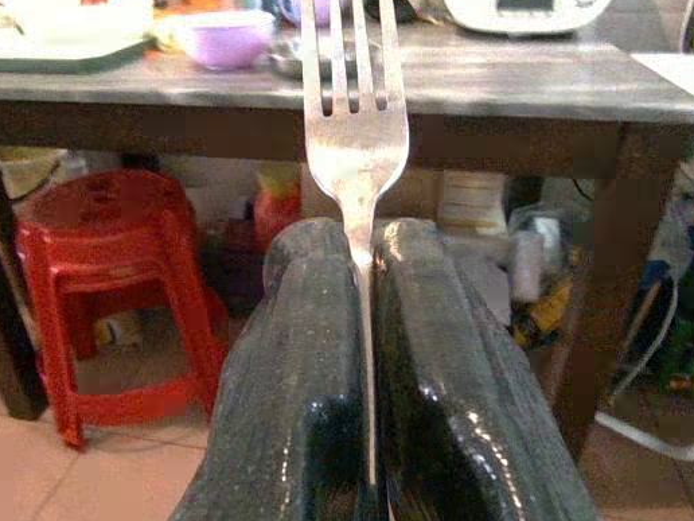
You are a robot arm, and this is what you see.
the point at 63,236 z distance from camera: 87.0 centimeters
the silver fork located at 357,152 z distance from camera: 11.4 centimeters
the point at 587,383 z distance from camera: 80.9 centimeters
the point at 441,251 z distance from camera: 8.9 centimeters
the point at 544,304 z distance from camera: 116.6 centimeters
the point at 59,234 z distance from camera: 87.1 centimeters
